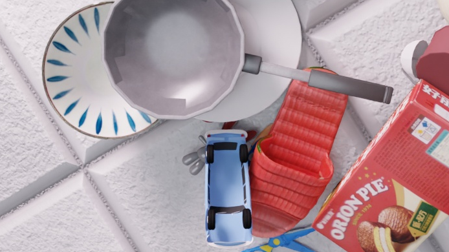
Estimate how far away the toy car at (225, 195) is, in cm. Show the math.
Edge pixels: (224, 129), (229, 247)
True size ≈ 14.6 cm
Size in the image = √((229 − 224)² + (247 − 129)²) = 118 px
Focal length ≈ 590 px
Distance from the camera = focal length × true size ÷ size in the image = 590 × 14.6 ÷ 118 = 73.0 cm
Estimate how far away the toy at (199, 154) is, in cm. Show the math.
Edge pixels: (185, 165), (253, 129)
True size ≈ 10.5 cm
Size in the image = √((253 − 185)² + (165 − 129)²) = 77 px
Distance from the camera = focal length × true size ÷ size in the image = 590 × 10.5 ÷ 77 = 80.5 cm
